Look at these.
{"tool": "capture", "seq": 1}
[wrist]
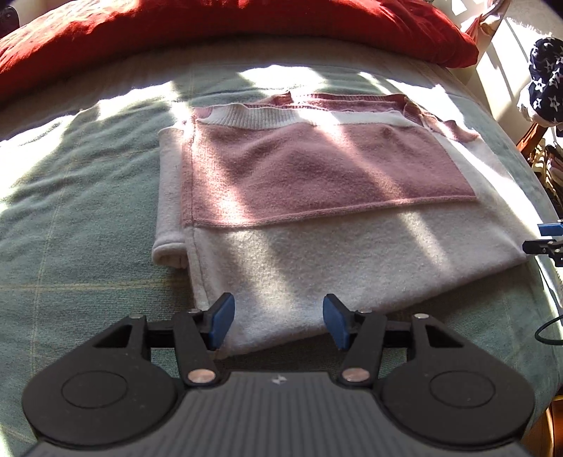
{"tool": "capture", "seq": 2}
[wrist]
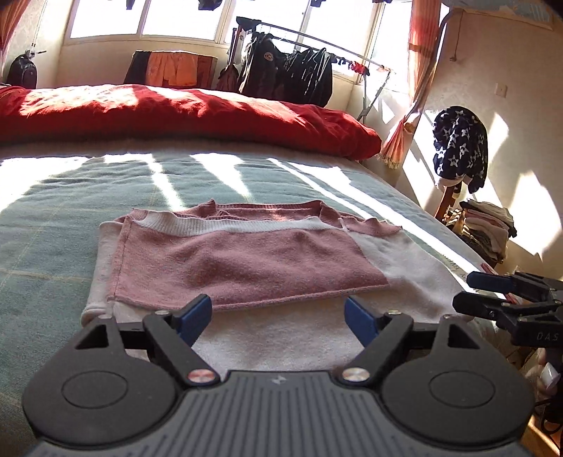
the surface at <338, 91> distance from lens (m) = 2.397
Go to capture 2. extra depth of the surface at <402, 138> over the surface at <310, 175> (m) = 1.214
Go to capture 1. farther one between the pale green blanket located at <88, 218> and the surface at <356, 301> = pale green blanket located at <88, 218>
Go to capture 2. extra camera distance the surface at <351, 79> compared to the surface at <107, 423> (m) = 2.306
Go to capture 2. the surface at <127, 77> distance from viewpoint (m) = 1.269
